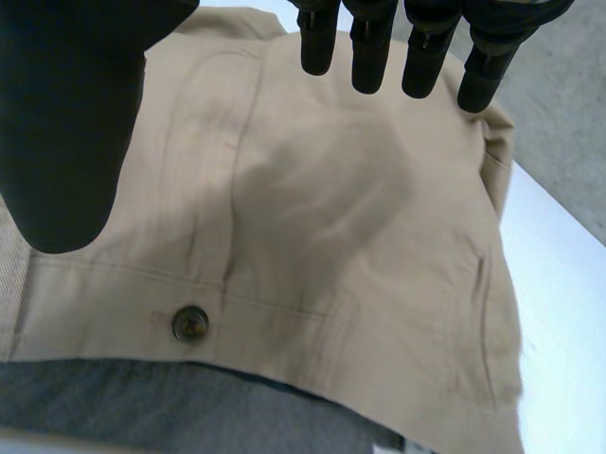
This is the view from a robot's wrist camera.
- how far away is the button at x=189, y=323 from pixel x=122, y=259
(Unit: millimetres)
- 43 mm.
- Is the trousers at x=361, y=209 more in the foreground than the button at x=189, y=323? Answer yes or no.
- No.
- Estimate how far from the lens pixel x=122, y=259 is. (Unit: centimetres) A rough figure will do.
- 17 cm.
